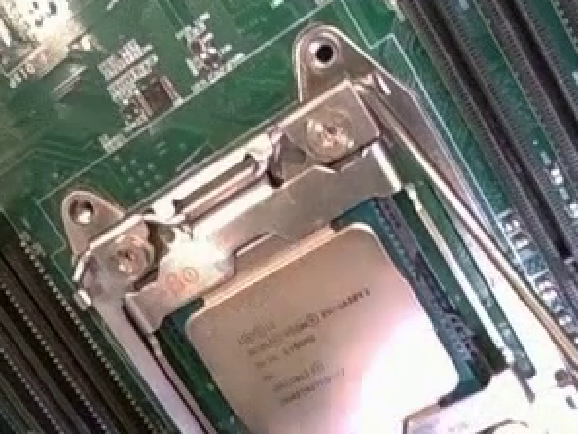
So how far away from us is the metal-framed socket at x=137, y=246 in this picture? Roughly 149mm from the viewpoint.
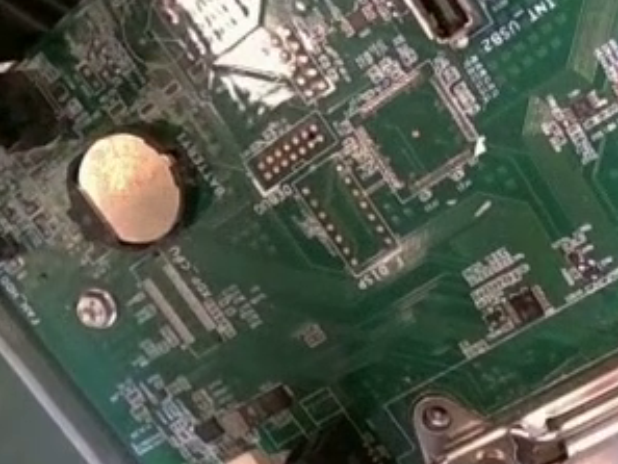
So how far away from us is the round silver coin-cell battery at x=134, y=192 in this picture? Roughly 153mm from the viewpoint.
